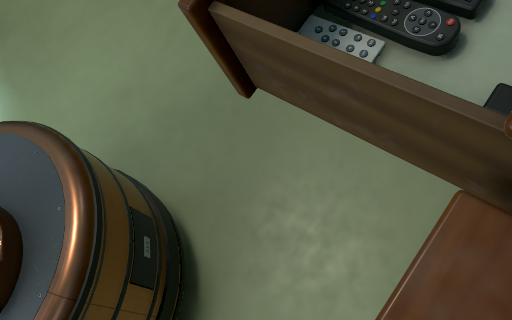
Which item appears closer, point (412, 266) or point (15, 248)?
point (412, 266)

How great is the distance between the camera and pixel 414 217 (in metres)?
1.053

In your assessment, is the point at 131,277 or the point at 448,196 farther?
the point at 448,196

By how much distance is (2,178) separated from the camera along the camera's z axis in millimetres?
908

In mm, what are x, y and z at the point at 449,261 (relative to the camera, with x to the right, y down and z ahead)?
(144, 76, 345)

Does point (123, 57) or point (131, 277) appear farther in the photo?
point (123, 57)

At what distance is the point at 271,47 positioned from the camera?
1.450ft

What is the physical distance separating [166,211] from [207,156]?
0.222 meters

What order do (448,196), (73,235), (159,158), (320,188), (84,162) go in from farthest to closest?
(159,158)
(320,188)
(448,196)
(84,162)
(73,235)

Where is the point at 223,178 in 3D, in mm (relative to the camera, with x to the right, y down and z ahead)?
(-88, 50, 1261)

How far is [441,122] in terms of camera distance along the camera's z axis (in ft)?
1.181

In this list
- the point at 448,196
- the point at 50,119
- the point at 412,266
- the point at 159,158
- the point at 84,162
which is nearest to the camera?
the point at 412,266

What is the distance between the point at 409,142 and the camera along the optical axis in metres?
0.432

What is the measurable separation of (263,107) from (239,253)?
0.416 m

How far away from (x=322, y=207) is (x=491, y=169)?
30.22 inches

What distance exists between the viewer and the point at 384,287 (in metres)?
1.015

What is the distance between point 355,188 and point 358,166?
0.190 ft

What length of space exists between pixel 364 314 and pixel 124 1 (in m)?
1.358

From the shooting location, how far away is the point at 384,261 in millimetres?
1037

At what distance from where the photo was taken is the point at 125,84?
1529 millimetres

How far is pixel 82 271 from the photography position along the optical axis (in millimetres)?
787

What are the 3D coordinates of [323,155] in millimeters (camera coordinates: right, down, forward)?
(173, -12, 1190)

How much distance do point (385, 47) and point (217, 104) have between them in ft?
2.894
